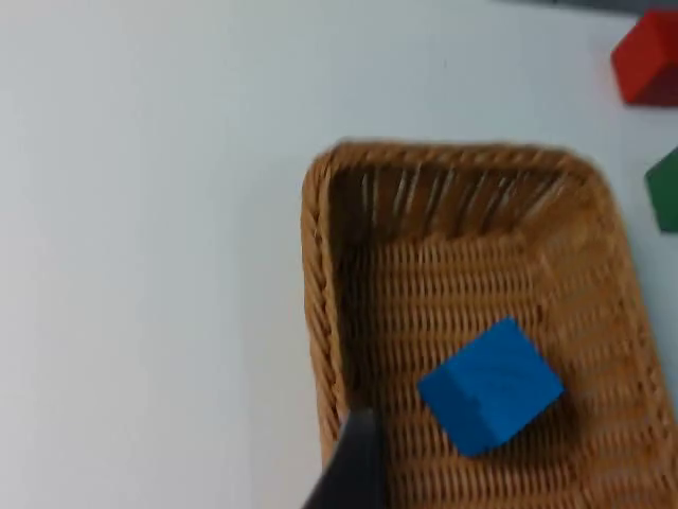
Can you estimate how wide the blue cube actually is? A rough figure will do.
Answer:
7 centimeters.
